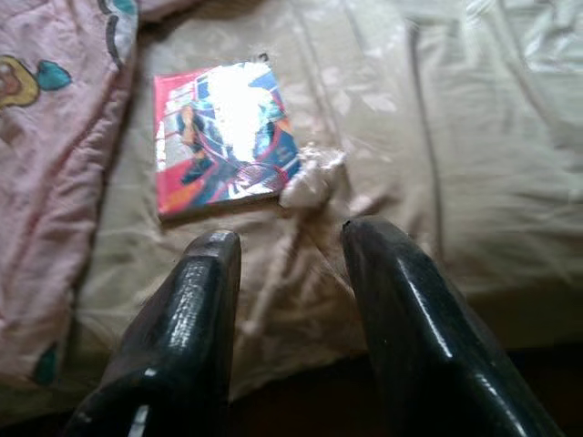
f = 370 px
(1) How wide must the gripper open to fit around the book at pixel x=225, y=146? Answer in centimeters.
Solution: I'd say 15.2 centimeters.
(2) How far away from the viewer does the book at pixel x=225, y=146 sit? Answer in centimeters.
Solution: Looks like 40.5 centimeters.
